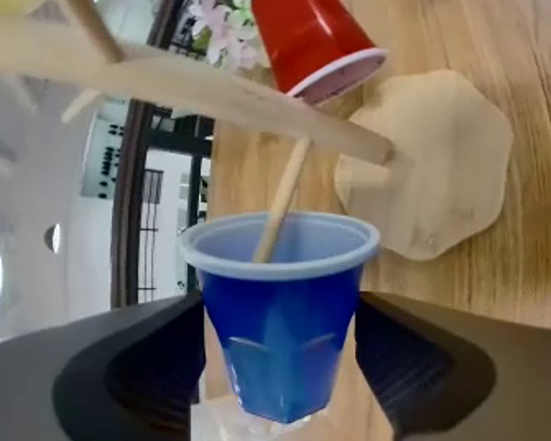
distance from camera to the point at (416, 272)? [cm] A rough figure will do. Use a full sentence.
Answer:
The point at (416, 272) has a depth from the camera of 19 cm.
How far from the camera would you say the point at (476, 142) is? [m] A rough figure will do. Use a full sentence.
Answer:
The depth of the point at (476, 142) is 0.14 m.
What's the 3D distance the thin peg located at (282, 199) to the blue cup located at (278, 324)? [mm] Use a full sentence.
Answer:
distance from the thin peg located at (282, 199) to the blue cup located at (278, 324) is roughly 52 mm
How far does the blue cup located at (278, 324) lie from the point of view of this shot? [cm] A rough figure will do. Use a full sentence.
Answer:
From the lens, the blue cup located at (278, 324) is about 7 cm away.
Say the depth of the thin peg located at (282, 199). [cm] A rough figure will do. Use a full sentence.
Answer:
Seen from the camera, the thin peg located at (282, 199) lies at a depth of 10 cm.
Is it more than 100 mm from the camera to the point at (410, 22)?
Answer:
yep
